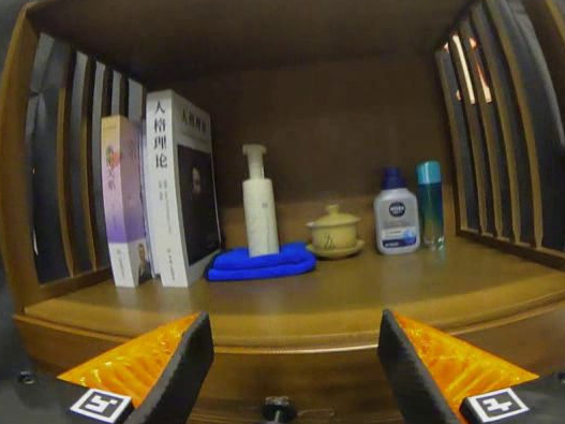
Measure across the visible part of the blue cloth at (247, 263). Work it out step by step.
Physical size ≈ 13.0 cm
Edge pixels: (209, 267), (313, 257)
Apparent size = √((313 − 209)² + (267 − 257)²) = 104 px
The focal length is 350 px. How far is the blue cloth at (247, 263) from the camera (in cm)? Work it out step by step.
Distance = focal length × physical size / apparent size = 350 × 13.0 / 104 = 43.8 cm
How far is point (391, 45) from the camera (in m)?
0.533
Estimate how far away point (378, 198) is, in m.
0.484
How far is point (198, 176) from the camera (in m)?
0.475
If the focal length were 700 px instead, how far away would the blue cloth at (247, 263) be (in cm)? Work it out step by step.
Distance = focal length × physical size / apparent size = 700 × 13.0 / 104 = 87.5 cm
